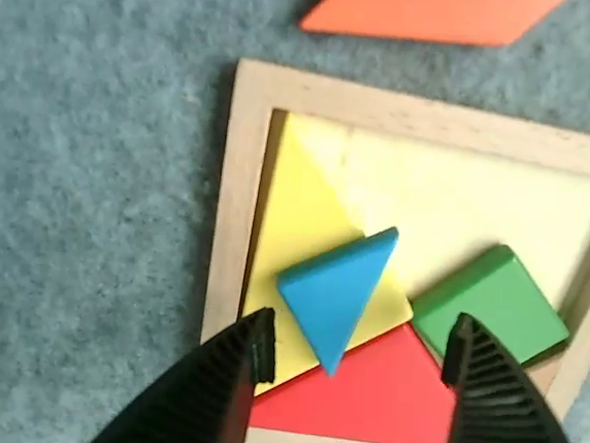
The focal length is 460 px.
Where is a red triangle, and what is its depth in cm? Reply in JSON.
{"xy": [366, 396], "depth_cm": 14.5}
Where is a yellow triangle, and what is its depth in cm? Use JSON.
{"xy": [303, 230], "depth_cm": 12.4}
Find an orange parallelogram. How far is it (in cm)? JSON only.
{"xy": [441, 13], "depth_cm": 10.3}
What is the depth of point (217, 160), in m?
0.125
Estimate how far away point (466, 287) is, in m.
0.131
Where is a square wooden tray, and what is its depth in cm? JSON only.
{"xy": [243, 206], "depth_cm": 12.2}
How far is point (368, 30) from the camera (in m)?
0.104
